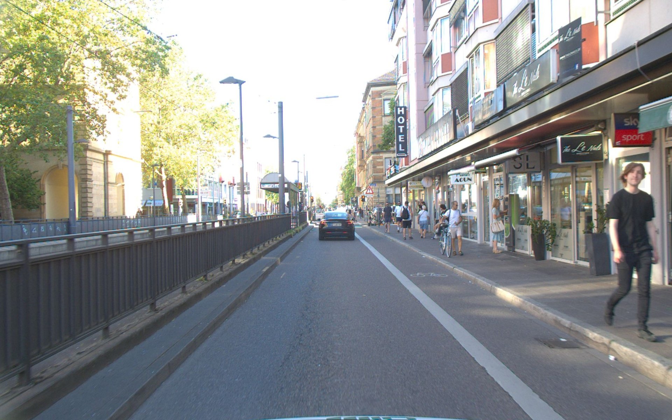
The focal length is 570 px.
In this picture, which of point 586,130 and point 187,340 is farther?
point 586,130

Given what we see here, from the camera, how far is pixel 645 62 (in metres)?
7.96

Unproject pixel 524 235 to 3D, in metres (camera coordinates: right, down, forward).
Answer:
(5.39, 0.79, 16.63)

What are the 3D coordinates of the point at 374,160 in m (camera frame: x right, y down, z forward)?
(4.33, -5.81, 73.91)

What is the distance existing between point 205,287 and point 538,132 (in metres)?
9.71

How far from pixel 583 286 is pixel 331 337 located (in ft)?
17.4

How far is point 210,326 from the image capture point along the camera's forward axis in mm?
6816

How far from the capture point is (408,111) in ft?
114

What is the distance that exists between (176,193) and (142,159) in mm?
16419

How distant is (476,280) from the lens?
39.9 ft

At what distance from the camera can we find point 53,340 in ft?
13.7

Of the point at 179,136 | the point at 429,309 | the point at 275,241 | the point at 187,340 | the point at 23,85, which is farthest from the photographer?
the point at 179,136

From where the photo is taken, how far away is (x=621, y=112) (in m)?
10.9

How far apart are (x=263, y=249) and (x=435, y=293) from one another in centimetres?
788

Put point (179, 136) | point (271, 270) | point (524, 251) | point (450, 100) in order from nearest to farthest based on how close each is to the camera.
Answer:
point (271, 270) → point (524, 251) → point (450, 100) → point (179, 136)

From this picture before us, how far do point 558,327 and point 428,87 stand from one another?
2519cm

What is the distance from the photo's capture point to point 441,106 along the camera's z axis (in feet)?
84.2

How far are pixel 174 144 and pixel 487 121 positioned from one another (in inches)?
2032

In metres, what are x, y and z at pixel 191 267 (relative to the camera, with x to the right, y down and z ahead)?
(-2.24, 0.87, 8.43)

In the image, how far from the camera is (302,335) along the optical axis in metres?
7.02

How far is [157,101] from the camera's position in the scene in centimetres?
6822

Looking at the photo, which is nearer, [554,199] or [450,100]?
[554,199]

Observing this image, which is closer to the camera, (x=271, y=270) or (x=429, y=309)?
(x=429, y=309)
